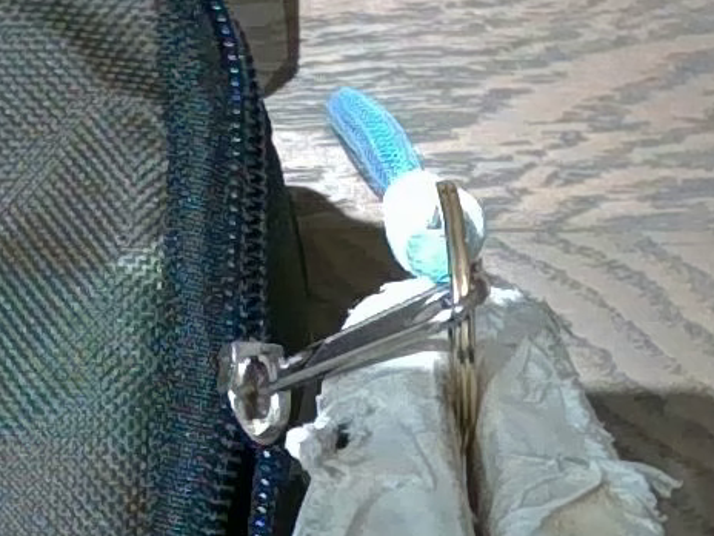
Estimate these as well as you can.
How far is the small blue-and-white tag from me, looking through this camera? That's 12.7 centimetres.
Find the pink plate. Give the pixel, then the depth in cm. I can't spot any pink plate.
